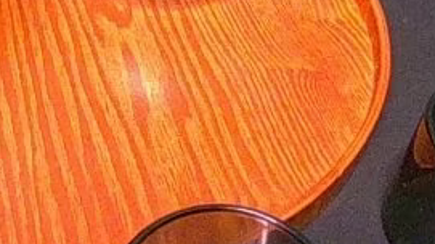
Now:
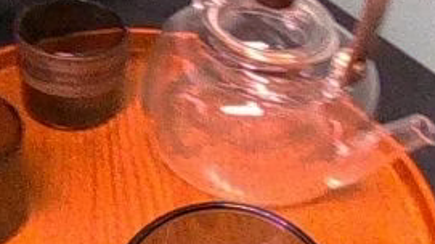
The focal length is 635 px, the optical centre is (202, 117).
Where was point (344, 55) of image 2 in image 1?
out of view
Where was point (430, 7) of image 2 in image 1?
out of view
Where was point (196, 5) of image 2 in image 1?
out of view
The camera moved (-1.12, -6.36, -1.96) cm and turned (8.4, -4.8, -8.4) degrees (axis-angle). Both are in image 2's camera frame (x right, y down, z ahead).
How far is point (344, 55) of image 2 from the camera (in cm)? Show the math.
In image 1: out of view, so can't triangulate
Depth by eye: about 32.7 cm
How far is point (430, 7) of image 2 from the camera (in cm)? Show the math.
In image 1: out of view, so can't triangulate
Depth by eye: about 52.5 cm
